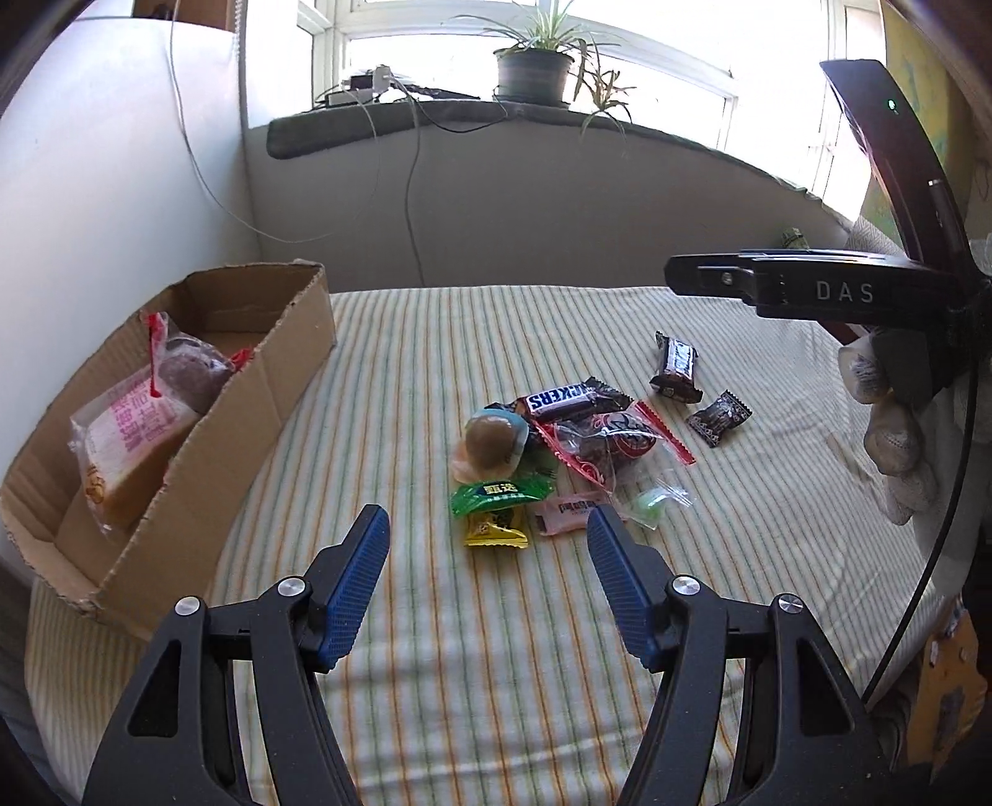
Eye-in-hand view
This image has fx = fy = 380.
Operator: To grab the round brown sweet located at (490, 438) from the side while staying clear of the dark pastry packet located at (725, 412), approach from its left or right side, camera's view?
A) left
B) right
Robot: A
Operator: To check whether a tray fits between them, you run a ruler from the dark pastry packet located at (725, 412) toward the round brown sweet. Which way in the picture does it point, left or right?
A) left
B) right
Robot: A
